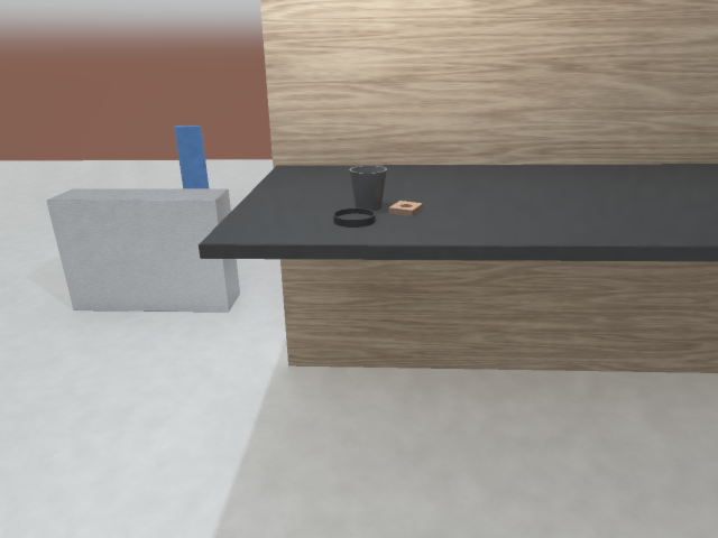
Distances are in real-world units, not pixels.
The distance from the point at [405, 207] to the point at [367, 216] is 88 mm.
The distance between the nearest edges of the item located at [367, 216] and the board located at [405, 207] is 47 mm.
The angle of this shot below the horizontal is 22°.
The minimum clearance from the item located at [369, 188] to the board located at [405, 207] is 29 mm.
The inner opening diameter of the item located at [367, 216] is 80 mm.
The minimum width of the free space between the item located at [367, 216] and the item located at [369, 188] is 30 mm.
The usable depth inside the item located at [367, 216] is 12 mm.
